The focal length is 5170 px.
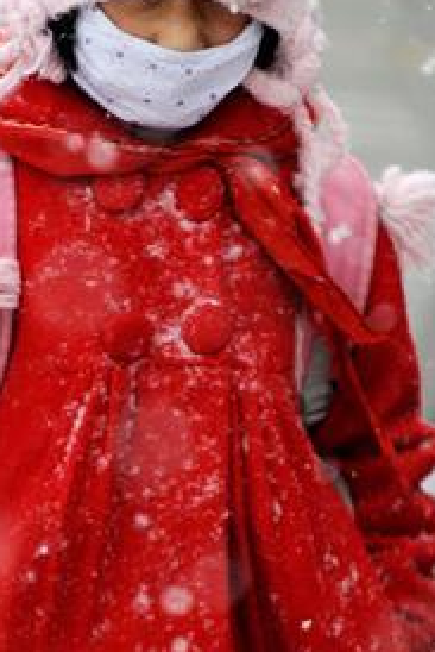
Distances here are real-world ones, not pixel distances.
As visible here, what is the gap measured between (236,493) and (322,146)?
17.4 inches

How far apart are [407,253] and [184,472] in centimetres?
50

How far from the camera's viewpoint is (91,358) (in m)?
4.92

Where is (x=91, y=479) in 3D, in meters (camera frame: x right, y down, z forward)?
(-0.12, 0.14, 4.89)

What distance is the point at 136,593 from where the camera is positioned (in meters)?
4.90

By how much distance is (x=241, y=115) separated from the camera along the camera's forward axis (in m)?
5.10

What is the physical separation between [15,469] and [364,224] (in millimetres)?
512

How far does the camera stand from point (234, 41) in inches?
195

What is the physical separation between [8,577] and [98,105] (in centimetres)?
48

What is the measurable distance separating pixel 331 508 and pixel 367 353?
0.76ft

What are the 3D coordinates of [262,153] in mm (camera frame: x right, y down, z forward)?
(44, -169, 5087)

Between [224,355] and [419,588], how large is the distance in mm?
387

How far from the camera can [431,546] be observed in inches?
207

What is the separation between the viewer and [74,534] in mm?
4883

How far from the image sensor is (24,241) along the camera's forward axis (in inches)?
196

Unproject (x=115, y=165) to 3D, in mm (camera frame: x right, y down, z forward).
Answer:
(-97, -153, 4932)

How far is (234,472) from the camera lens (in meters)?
4.96

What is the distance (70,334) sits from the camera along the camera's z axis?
4.94 meters
